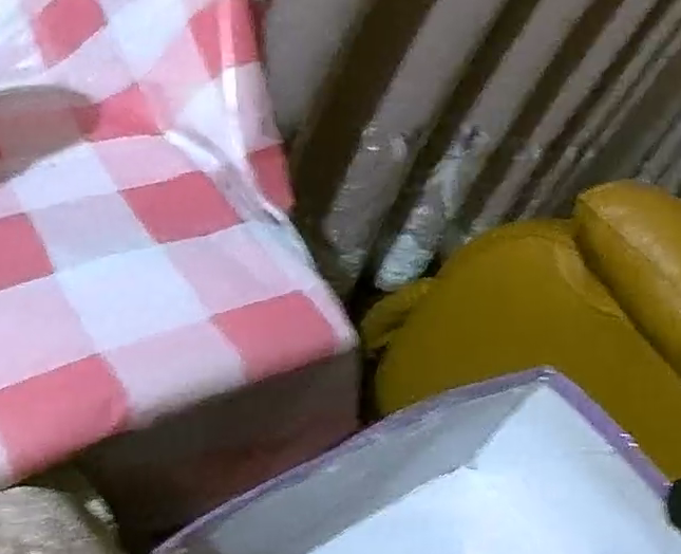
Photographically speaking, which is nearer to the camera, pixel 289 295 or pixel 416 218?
pixel 289 295

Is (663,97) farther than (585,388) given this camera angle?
Yes

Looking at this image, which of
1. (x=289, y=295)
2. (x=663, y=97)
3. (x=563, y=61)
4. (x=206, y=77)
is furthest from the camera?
(x=663, y=97)

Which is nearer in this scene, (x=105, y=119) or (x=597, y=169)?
(x=105, y=119)

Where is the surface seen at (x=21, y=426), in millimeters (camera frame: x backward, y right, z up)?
(-228, -127, -48)

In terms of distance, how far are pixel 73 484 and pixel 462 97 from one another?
916mm

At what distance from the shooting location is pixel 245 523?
285 millimetres

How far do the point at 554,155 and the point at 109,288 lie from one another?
3.766ft

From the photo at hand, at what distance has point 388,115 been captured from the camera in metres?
0.97

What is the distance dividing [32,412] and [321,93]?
0.67 meters

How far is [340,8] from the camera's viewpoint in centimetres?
74.2

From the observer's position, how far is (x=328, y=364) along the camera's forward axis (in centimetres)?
33.3

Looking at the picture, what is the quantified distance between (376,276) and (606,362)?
70.2cm

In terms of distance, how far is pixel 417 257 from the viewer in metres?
1.24

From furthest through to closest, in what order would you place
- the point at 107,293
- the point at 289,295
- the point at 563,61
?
the point at 563,61
the point at 289,295
the point at 107,293

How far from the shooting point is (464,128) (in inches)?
42.14

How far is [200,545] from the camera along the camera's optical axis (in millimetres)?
261

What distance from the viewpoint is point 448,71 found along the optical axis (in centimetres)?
92.4

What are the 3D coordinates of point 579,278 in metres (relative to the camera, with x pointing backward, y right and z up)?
(-0.630, 0.238, 0.003)

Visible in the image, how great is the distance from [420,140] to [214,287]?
2.420 ft

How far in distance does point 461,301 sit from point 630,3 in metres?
0.68

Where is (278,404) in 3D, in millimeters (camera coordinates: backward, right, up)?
(-326, -32, -63)

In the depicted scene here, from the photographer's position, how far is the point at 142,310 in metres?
0.30
